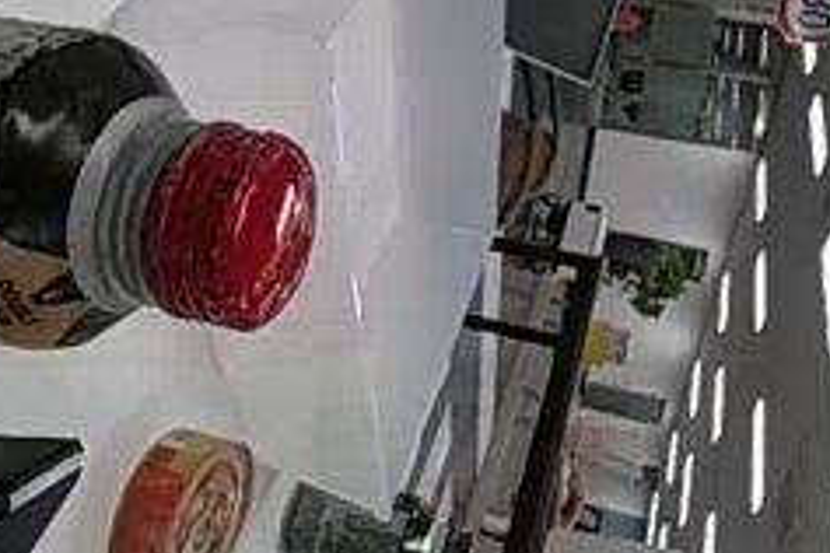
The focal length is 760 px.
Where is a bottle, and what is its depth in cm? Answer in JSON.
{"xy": [33, 204], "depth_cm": 12.9}
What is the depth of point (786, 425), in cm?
664.0
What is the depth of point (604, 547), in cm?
135.5
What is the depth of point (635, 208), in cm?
1090.5
